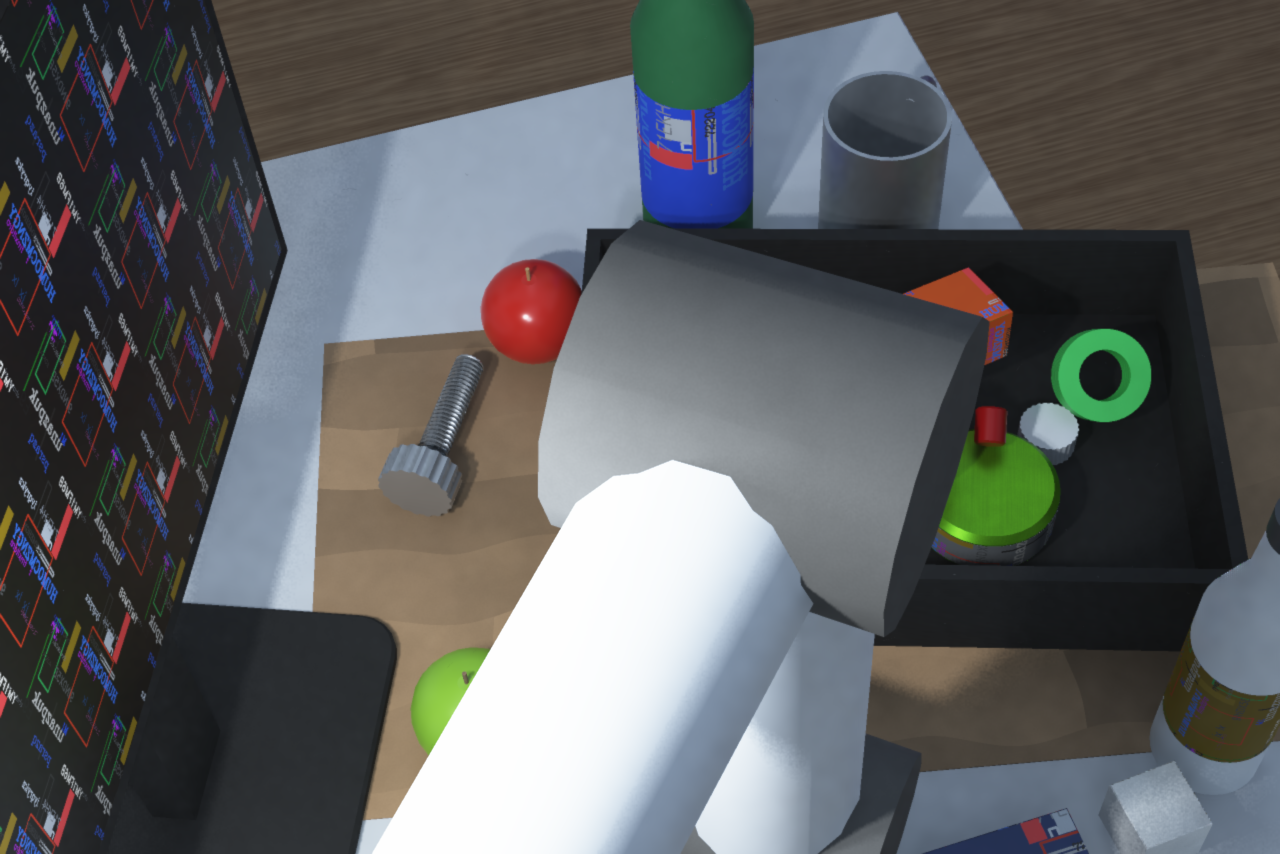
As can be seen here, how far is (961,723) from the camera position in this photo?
101.5 centimetres

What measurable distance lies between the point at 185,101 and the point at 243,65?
76.96 inches

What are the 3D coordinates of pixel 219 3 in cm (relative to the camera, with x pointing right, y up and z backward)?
(-66.8, 67.3, -284.8)

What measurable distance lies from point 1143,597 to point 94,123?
23.65 inches

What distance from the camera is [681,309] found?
530 mm

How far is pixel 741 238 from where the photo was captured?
1141mm

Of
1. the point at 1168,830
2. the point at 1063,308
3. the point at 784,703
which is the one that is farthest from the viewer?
the point at 1063,308

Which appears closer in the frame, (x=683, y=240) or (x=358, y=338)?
(x=683, y=240)

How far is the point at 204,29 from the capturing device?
0.904 metres

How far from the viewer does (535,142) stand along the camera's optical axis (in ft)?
4.295

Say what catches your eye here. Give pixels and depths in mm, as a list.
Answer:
- cap [1050, 430]: 1108 mm

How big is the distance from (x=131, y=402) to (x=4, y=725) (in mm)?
175

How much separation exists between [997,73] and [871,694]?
182.0cm

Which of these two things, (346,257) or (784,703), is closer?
(784,703)

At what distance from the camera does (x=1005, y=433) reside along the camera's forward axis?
3.507 ft

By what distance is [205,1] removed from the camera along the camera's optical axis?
90.4cm

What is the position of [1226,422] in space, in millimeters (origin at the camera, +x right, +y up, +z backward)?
(370, 3, -1130)

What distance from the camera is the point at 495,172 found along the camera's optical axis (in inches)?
50.90
